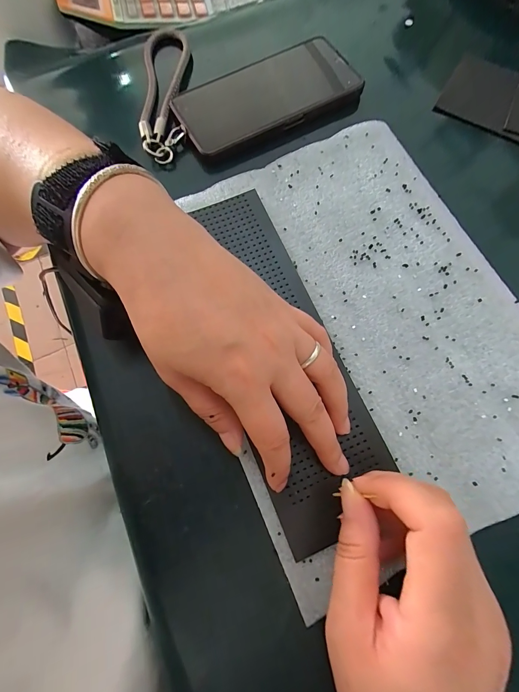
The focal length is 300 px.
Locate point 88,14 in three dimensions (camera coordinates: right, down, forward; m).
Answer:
(-0.191, -0.371, 0.341)

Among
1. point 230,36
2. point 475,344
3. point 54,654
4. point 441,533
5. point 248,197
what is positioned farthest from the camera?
point 230,36

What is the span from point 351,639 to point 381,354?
6.16 inches

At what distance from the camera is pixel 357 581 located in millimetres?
141

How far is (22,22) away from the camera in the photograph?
1.040ft

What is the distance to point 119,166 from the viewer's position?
15.1cm

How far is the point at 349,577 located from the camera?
5.64 inches

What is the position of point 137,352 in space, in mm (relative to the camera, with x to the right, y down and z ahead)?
(-91, 5, 225)

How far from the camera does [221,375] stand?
146 mm

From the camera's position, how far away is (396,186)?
0.252m

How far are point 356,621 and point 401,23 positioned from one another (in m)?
0.496

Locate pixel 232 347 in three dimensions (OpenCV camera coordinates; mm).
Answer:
(-13, 1, 144)

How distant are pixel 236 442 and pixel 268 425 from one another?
0.121 ft

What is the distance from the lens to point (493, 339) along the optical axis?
0.216 metres

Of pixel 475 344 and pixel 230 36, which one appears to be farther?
pixel 230 36

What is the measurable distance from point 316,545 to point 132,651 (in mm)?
122

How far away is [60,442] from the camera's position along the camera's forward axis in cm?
21.2

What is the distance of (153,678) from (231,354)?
0.209 meters

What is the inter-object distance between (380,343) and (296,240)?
104 mm

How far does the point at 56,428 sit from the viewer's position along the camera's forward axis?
0.211 meters

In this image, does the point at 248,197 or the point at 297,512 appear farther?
the point at 248,197

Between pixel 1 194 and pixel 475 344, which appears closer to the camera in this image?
pixel 1 194

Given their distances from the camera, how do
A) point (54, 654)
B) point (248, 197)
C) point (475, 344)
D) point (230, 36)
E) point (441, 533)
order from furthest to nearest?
point (230, 36), point (248, 197), point (475, 344), point (54, 654), point (441, 533)
